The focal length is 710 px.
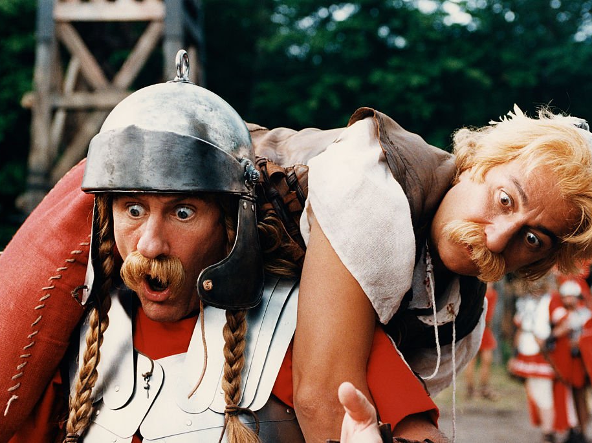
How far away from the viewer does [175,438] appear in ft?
6.10

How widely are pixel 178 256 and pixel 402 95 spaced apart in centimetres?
1031

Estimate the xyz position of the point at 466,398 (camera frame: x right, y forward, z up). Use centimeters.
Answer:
(211, 887, -221)

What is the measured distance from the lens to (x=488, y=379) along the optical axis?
378 inches

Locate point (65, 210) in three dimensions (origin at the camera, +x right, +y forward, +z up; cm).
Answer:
(-66, 206, 3)

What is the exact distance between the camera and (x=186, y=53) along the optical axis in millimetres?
2085

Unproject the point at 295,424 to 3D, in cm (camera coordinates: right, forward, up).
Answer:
(0, 191, -54)

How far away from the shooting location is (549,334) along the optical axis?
6.79 meters

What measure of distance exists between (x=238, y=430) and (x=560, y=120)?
1197mm

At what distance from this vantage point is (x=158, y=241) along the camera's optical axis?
1.82 meters

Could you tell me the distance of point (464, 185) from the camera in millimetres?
1921

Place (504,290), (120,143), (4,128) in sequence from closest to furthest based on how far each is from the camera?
(120,143) → (4,128) → (504,290)

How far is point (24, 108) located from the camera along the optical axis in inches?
433

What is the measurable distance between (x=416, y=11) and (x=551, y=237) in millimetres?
10790

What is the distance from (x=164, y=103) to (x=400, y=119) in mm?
10298

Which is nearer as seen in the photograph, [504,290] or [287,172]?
[287,172]

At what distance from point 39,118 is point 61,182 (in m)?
4.10

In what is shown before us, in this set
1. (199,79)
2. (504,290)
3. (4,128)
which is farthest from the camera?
(504,290)

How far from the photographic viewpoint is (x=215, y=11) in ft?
44.0

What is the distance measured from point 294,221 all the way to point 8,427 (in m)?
0.95

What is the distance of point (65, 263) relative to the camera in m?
2.00

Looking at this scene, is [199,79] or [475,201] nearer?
[475,201]

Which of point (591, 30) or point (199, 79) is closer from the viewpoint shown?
point (199, 79)
